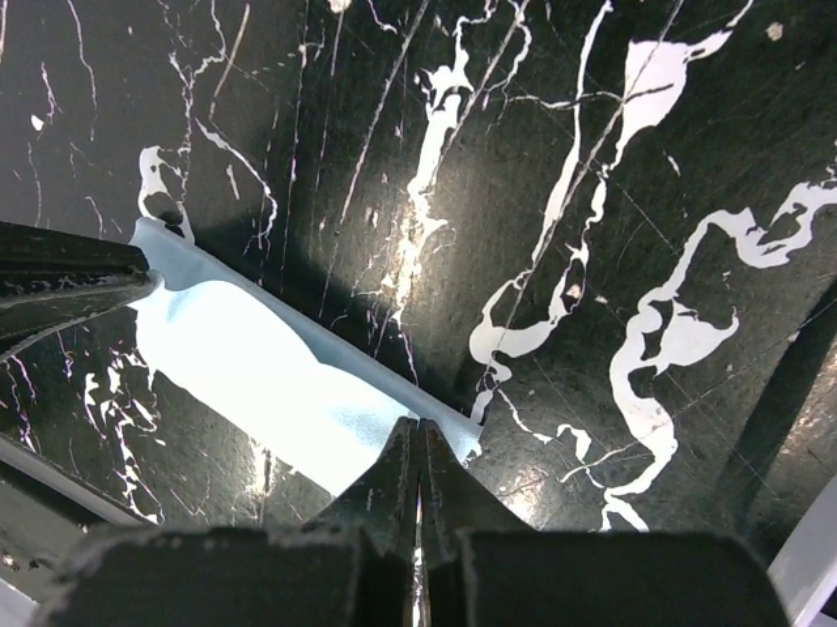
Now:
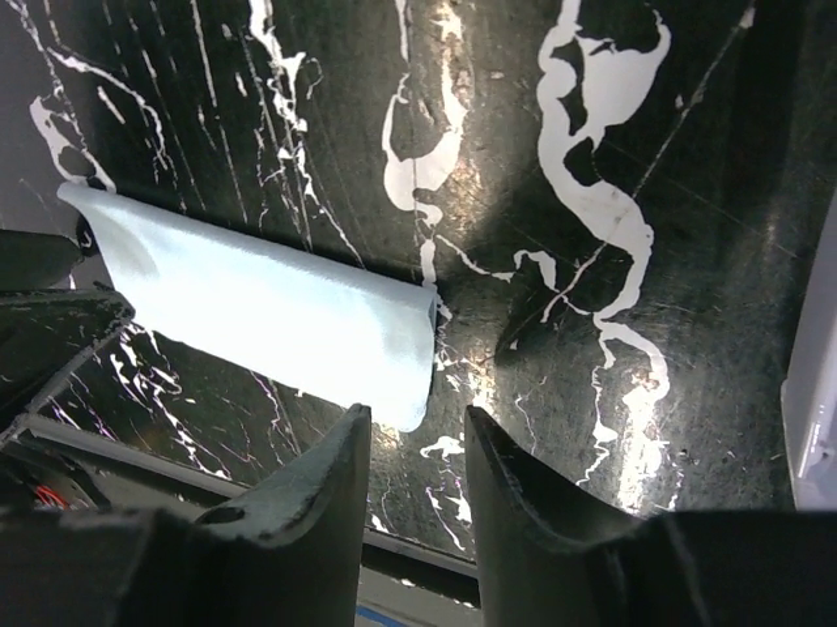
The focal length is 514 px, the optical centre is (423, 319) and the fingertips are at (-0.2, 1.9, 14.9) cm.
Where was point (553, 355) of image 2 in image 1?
[559, 510]
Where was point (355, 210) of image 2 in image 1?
[432, 346]
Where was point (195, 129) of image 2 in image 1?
[310, 232]
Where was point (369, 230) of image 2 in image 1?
[437, 364]
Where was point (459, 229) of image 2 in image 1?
[520, 391]
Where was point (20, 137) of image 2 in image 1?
[113, 167]
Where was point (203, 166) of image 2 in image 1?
[300, 260]
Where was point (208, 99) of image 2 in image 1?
[337, 216]
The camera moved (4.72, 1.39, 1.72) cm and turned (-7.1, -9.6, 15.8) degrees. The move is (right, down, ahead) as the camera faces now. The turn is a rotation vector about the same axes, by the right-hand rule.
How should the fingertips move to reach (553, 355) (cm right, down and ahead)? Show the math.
Match in image 1: (559, 510)
Lens distortion: small
Corrected for the turn = (559, 510) rotated by (7.1, 9.6, -15.8) degrees = (690, 394)
Disparity in x = 690 − 553 = 137 px
Pixels from centre = 690 − 423 = 267 px
Depth = (focal length × move right − pixels from centre × move ahead) ÷ disparity = (514 × 4.72 − 267 × 1.72) ÷ 137 = (2426.08 − 459.24) ÷ 137 = 1966.84 ÷ 137 = 14.4 cm
Right of the camera = (x − centre x) × depth ÷ focal length = (553 − 423) × 14.4 ÷ 514 = 3.6 cm
Down from the camera = (y − centre y) × depth ÷ focal length = (355 − 319) × 14.4 ÷ 514 = 1.0 cm
Offset = (right, down, depth) − fingertips = (3.6, 1.0, 14.4) − (-0.2, 1.9, 14.9) = (3.8, -0.9, -0.5) cm
Between the fingers? maybe
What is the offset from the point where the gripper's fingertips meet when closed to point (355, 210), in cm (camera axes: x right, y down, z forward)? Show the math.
Match in image 1: (432, 346)
Lens distortion: small
Corrected for the turn = (432, 346) rotated by (7.1, 9.6, -15.8) degrees = (517, 267)
Disparity in x = 517 − 355 = 162 px
Pixels from centre = 517 − 423 = 94 px
Depth = (focal length × move right − pixels from centre × move ahead) ÷ disparity = (514 × 4.72 − 94 × 1.72) ÷ 162 = (2426.08 − 161.68) ÷ 162 = 2264.4 ÷ 162 = 14.0 cm
Right of the camera = (x − centre x) × depth ÷ focal length = (355 − 423) × 14.0 ÷ 514 = -1.9 cm
Down from the camera = (y − centre y) × depth ÷ focal length = (210 − 319) × 14.0 ÷ 514 = -3.0 cm
Offset = (right, down, depth) − fingertips = (-1.9, -3.0, 14.0) − (-0.2, 1.9, 14.9) = (-1.7, -4.9, -0.9) cm
Between the fingers? no
